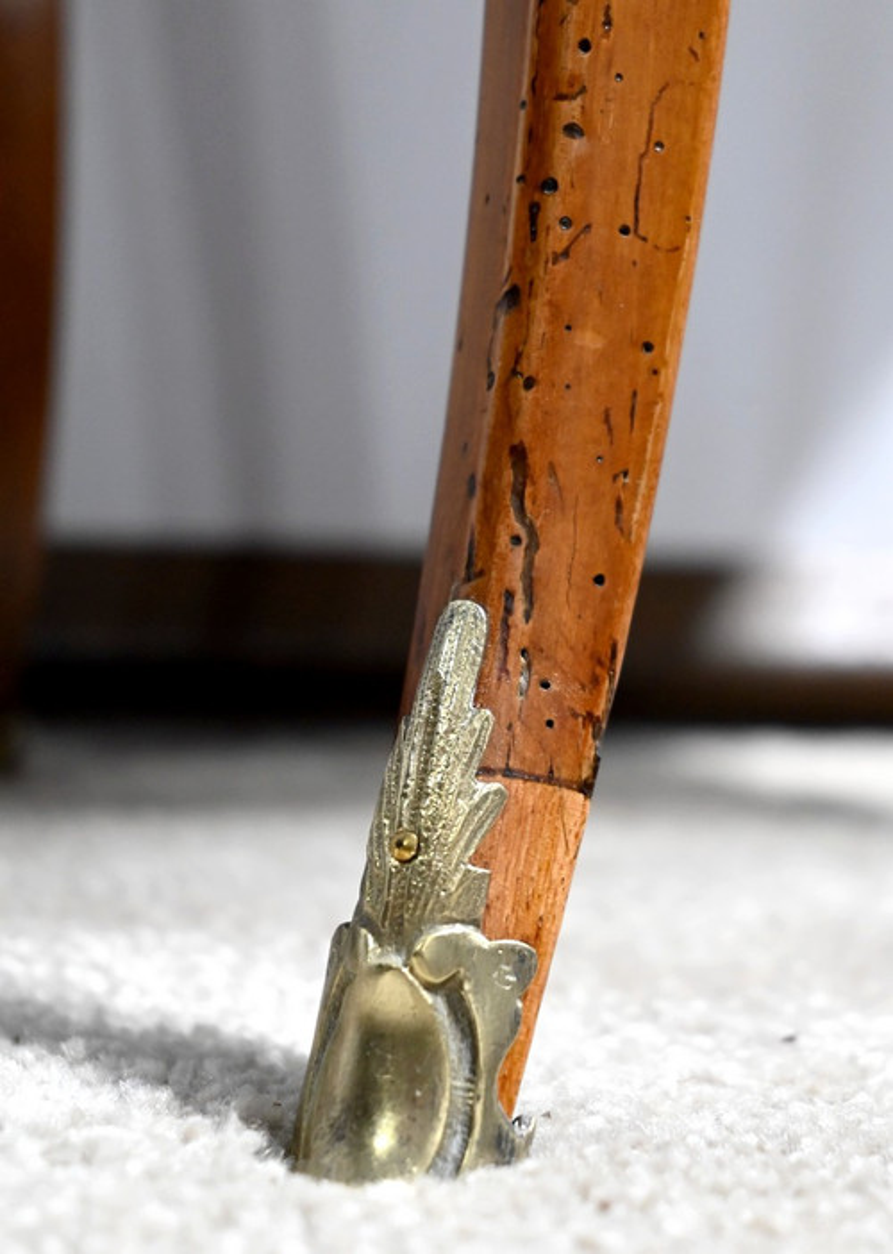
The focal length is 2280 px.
Say the depth of the golden metal ornament.
(a) 36 cm
(b) 18 cm
Answer: a
For a two-finger grasp, how wide is the golden metal ornament?
(a) 2 cm
(b) 13 cm
(c) 3 cm
(d) 7 cm
Answer: c
In the real world, how long is the golden metal ornament?
(a) 5 cm
(b) 32 cm
(c) 9 cm
(d) 17 cm
Answer: c
